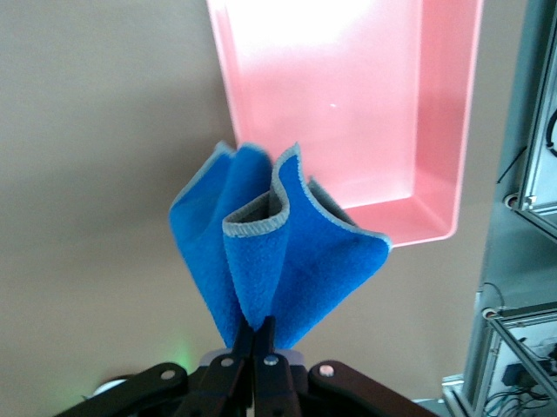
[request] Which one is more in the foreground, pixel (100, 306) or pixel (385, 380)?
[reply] Pixel (100, 306).
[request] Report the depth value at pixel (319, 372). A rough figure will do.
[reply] 4 inches.
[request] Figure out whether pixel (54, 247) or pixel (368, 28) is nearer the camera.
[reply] Pixel (368, 28).
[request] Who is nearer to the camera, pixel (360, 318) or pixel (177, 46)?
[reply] Pixel (177, 46).
